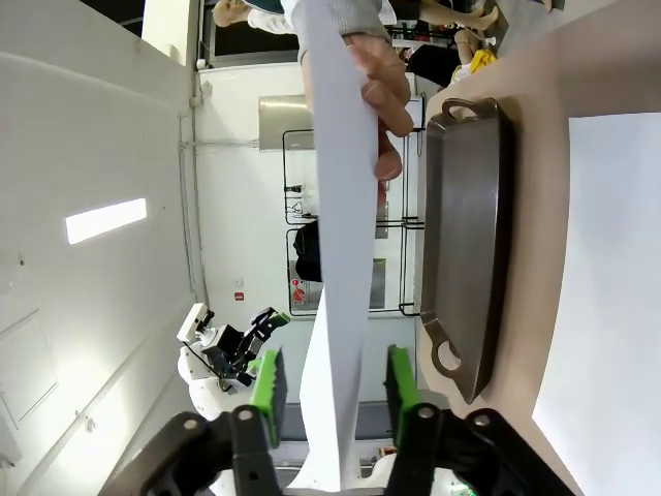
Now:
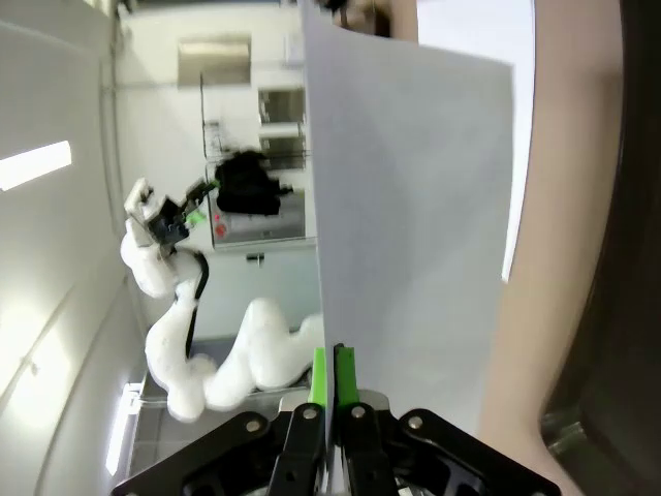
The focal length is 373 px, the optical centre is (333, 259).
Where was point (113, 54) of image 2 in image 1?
[192, 109]
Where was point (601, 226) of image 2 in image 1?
out of view
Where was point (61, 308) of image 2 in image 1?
[126, 363]
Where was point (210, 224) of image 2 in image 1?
[288, 290]
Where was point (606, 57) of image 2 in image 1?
out of view
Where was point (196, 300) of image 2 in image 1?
hidden
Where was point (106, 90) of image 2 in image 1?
[186, 145]
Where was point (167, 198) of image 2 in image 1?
[227, 327]
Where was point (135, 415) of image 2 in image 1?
hidden
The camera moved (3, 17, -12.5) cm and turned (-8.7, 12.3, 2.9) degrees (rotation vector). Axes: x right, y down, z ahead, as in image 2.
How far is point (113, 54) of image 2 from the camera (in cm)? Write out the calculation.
Same point in image 1: (192, 109)
Lens distortion: too large to triangulate
Depth ≈ 328.4 cm
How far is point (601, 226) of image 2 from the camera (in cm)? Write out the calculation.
Same point in image 1: out of view, so can't triangulate
Depth ≈ 21.0 cm
